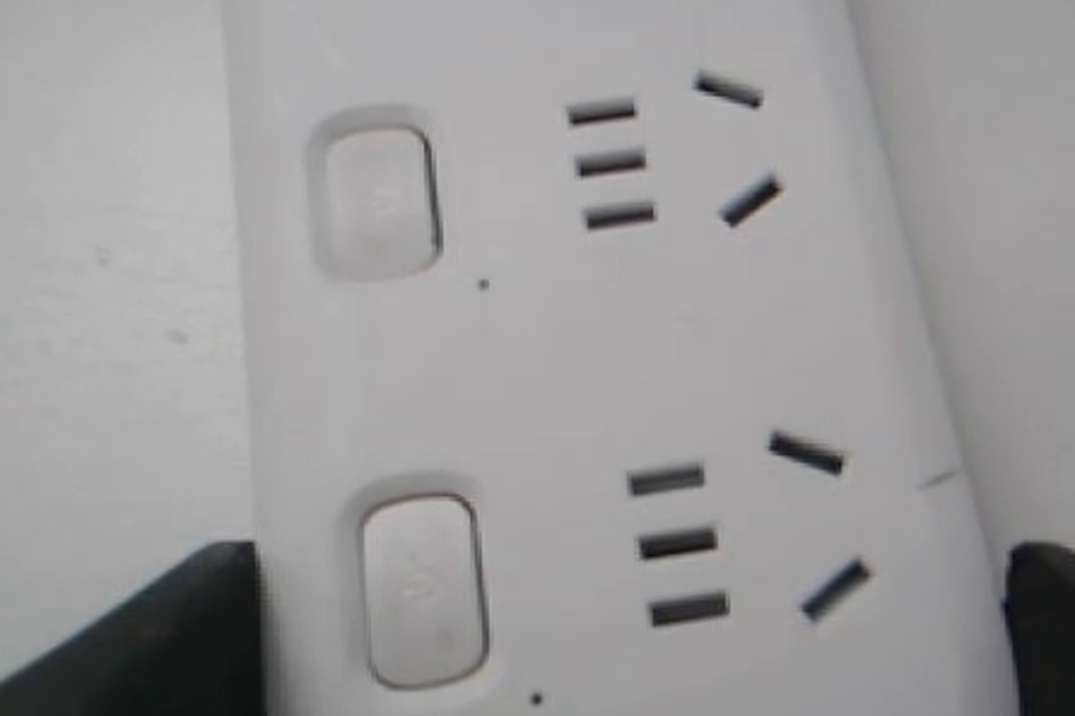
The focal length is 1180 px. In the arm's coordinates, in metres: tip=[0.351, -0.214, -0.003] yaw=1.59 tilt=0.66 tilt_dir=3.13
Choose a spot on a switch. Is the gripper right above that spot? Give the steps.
Switch: pixel (418, 541)
Spot straight below the gripper: (646, 677)
Gap right in the picture: about -0.022 m
Gap up in the picture: about 0.011 m
Picture right, in the arm's axes = (cos(yaw), sin(yaw)) = (cos(1.59), sin(1.59)) = (-0.019, 1.000)
Picture up, in the arm's axes = (-sin(yaw), cos(yaw)) = (-1.000, -0.019)
Move = gap right * picture right + gap up * picture up = -0.022 * (-0.019, 1.000) + 0.011 * (-1.000, -0.019) = (-0.011, -0.022) m
Target = tip + move = (0.351, -0.214) + (-0.011, -0.022) = (0.340, -0.236) m
Distance to move = sqrt((-0.011)^2 + (-0.022)^2) = 0.025 m
Lined up (within 0.02 m)? 0.025 >= 0.02, so no
